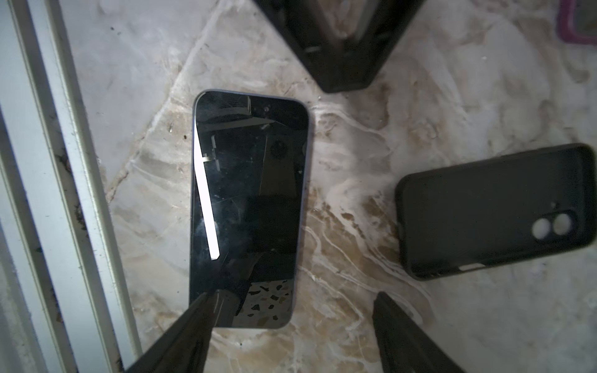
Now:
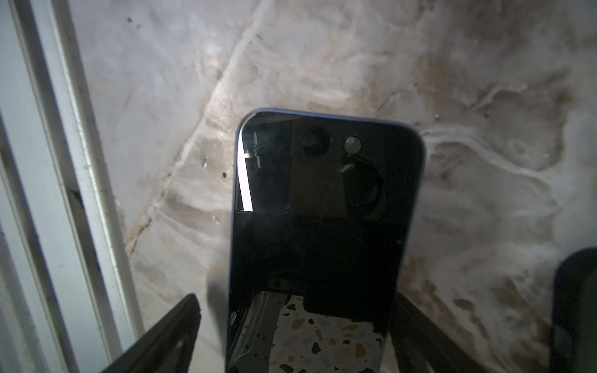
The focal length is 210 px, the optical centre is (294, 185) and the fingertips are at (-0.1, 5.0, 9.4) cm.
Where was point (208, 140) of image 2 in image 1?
[172, 113]
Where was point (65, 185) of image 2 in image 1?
[52, 149]
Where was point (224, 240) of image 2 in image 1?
[186, 184]
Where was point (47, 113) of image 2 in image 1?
[39, 93]
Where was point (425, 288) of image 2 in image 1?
[323, 208]
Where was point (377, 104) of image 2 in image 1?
[284, 90]
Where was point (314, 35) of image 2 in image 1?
[242, 46]
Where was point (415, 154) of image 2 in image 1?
[305, 118]
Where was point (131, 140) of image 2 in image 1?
[112, 113]
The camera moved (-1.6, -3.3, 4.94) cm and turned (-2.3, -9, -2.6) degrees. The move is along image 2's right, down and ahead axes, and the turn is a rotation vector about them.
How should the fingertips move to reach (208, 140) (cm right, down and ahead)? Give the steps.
In image 1: (172, 113)
Lens distortion: small
Corrected for the turn = (172, 113) rotated by (2.3, 9, 2.6) degrees = (215, 105)
Shift in y = 105 - 140 = -35 px
Pixels from centre = 105 - 185 = -80 px
Depth = (focal length * move down - pixels from centre * move ahead) / shift = (210 * (-3.3) - (-80) * 4.94) / (-35) = (-693 - (-395.2)) / (-35) = -297.8 / (-35) = 8.5 cm
Right of the camera = (x - centre x) * depth / focal length = (208 - 294) * 8.5 / 210 = -3.5 cm
Down from the camera = (y - centre y) * depth / focal length = (140 - 185) * 8.5 / 210 = -1.8 cm
Offset = (right, down, depth) - fingertips = (-3.5, -1.8, 8.5) - (-0.1, 5.0, 9.4) = (-3.4, -6.8, -0.9) cm
Between the fingers? no
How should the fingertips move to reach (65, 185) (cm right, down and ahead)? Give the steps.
In image 1: (52, 149)
Lens distortion: small
Corrected for the turn = (52, 149) rotated by (2.3, 9, 2.6) degrees = (118, 137)
Shift in x = 118 - 65 = 53 px
Pixels from centre = 118 - 294 = -176 px
Depth = (focal length * move right - pixels from centre * move ahead) / shift = (210 * (-1.6) - (-176) * 4.94) / 53 = (-336 - (-869.44)) / 53 = 533.44 / 53 = 10.1 cm
Right of the camera = (x - centre x) * depth / focal length = (65 - 294) * 10.1 / 210 = -11.0 cm
Down from the camera = (y - centre y) * depth / focal length = (185 - 185) * 10.1 / 210 = 0.0 cm
Offset = (right, down, depth) - fingertips = (-11.0, 0.0, 10.1) - (-0.1, 5.0, 9.4) = (-10.9, -5.0, 0.7) cm
Between the fingers? no
